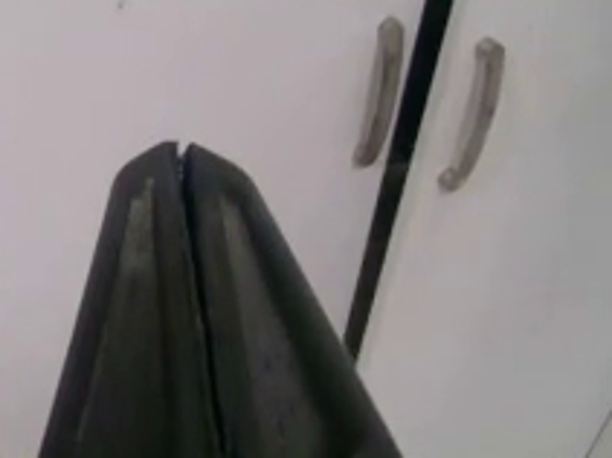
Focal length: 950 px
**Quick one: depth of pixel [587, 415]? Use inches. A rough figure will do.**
28 inches

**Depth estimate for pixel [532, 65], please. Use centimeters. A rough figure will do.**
50 centimeters

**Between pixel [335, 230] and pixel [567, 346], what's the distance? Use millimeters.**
214 millimeters

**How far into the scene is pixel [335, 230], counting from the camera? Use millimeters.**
524 millimeters

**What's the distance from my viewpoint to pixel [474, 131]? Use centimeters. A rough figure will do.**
51 centimeters

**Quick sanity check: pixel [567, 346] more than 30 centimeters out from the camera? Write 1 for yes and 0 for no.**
1

